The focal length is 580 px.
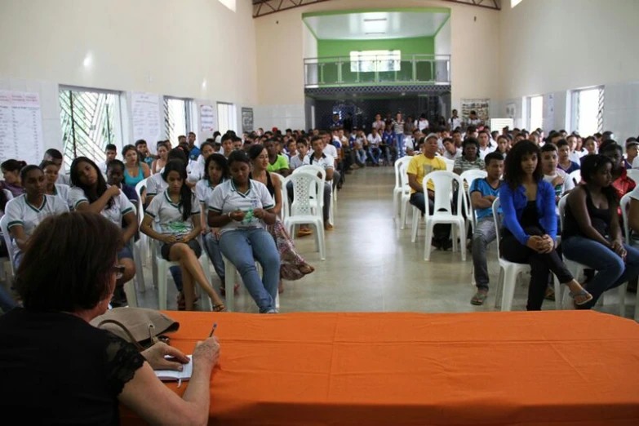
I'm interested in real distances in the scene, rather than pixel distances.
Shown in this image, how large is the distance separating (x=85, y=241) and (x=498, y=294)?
11.0ft

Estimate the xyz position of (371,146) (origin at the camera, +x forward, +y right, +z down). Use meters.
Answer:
(16.83, 1.51, -1.93)

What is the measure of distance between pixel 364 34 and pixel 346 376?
67.7ft

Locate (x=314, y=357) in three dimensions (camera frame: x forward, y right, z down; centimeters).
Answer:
(168, -1, 42)

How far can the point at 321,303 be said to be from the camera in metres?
4.21

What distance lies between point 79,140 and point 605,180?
6.69m

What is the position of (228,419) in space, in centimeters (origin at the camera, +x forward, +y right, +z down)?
(148, -23, 53)

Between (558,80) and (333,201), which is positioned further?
(558,80)

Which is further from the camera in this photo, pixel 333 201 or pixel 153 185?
pixel 333 201

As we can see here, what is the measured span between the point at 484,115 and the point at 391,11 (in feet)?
13.9

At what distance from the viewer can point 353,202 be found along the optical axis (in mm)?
9367

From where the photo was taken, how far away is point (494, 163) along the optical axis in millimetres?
4672

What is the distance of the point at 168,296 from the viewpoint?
4.55 meters

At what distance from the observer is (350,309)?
4055mm

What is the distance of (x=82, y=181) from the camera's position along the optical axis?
13.3 feet

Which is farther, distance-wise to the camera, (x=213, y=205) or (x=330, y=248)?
(x=330, y=248)

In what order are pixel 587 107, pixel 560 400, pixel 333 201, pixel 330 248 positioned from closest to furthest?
1. pixel 560 400
2. pixel 330 248
3. pixel 333 201
4. pixel 587 107

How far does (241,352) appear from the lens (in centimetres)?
175

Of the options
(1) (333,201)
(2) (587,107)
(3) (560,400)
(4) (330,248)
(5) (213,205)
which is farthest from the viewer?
(2) (587,107)

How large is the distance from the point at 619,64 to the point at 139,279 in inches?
352

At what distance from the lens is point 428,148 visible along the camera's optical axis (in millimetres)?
6035

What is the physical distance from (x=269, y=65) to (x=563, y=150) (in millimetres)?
13250

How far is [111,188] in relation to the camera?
4078 mm
